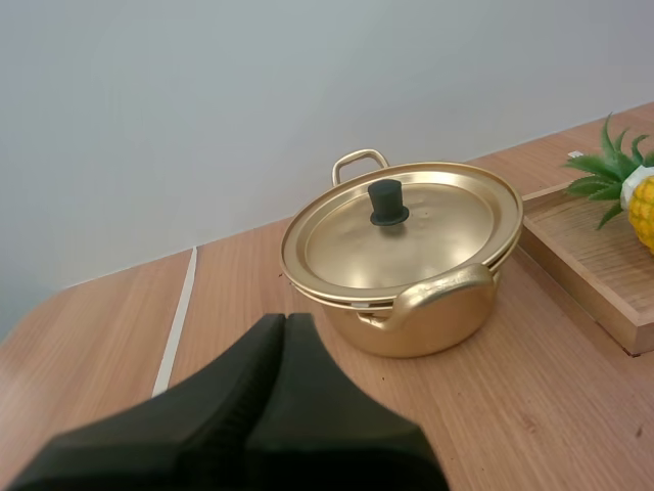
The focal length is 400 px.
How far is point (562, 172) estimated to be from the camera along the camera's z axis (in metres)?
0.420

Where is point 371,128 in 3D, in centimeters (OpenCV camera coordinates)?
(4.3, -13.4, 46.1)

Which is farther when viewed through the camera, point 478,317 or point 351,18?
point 351,18

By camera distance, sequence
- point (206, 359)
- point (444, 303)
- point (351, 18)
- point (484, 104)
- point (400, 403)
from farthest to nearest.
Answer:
1. point (484, 104)
2. point (351, 18)
3. point (206, 359)
4. point (400, 403)
5. point (444, 303)

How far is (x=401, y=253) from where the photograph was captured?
25.3cm

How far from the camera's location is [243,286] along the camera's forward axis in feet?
1.320

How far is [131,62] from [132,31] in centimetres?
2.9

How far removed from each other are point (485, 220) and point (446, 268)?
0.053 m

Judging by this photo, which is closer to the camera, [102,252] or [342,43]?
[342,43]

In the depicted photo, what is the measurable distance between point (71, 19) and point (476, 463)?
1.567 ft

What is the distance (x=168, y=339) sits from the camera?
36.3 cm

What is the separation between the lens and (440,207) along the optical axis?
285mm

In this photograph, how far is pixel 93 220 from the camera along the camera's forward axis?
0.472m

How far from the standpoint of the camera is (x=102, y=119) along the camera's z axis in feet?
1.353

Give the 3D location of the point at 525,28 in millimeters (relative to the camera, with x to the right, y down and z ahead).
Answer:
(207, -234, 426)

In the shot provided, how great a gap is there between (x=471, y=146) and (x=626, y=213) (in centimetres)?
20.4

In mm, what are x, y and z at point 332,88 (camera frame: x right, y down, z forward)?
(-2, -169, 431)

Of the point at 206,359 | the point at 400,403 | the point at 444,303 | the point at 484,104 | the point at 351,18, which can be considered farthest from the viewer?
the point at 484,104

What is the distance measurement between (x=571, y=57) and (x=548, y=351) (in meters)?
0.371

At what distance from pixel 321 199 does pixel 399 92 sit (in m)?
0.181

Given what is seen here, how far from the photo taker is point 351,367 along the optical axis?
0.928ft

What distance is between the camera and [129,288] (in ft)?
1.524

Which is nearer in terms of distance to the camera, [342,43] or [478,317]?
[478,317]
